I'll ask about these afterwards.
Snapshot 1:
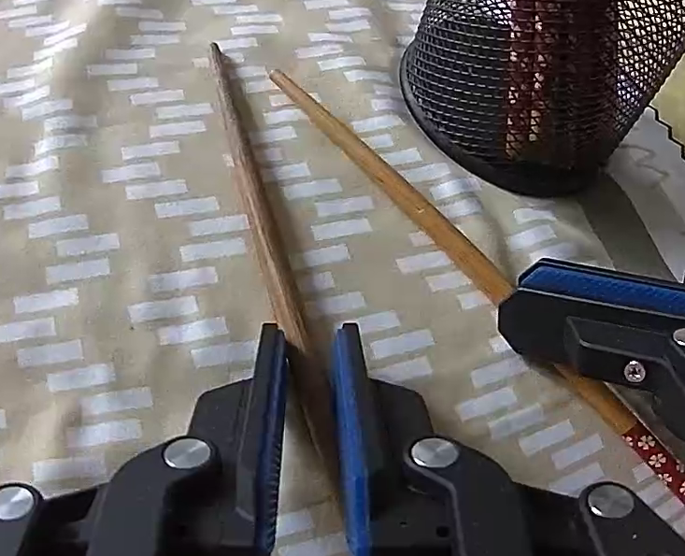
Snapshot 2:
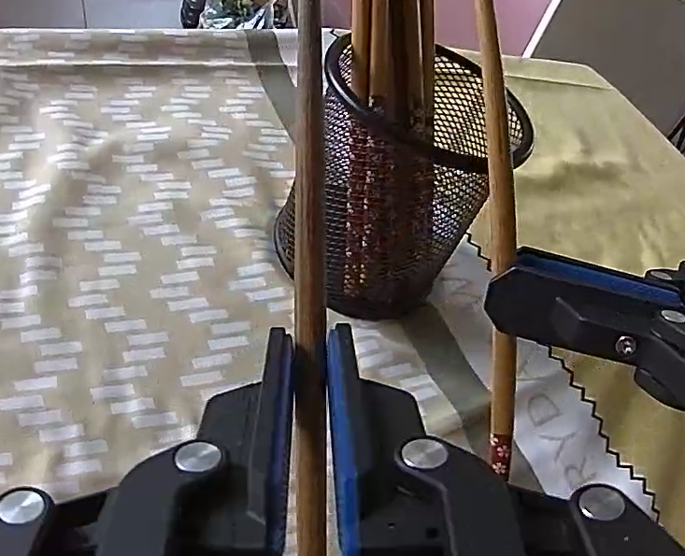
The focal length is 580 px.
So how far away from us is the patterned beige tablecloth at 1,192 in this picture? 23.2cm.
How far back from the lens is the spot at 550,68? The camera is 53.8cm from the spot at 550,68.
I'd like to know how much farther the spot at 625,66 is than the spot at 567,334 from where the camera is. Looks like 76.3cm.
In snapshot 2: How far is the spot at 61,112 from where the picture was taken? The spot at 61,112 sits about 27.5cm away.
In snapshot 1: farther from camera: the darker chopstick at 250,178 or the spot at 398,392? The darker chopstick at 250,178 is further.
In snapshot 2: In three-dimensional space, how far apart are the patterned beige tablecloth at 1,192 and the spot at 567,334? Looks like 24.0cm.
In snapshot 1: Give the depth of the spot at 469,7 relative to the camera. 14.3cm, roughly.
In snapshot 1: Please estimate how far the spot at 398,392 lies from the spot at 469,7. I'd say 10.4cm.
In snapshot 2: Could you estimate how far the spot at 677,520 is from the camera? 23.6cm.
